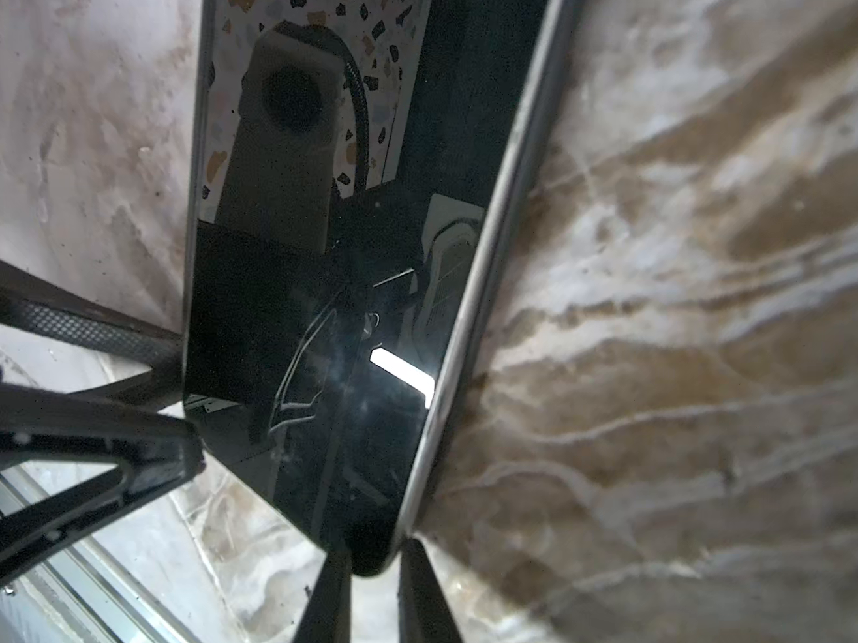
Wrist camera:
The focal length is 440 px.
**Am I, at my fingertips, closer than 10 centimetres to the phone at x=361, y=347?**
yes

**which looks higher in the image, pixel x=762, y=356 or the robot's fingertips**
pixel x=762, y=356

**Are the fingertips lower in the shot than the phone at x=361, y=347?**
yes

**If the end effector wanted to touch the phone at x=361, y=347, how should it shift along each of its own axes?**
left: 0.2 centimetres, up: 4.0 centimetres, forward: 1.8 centimetres

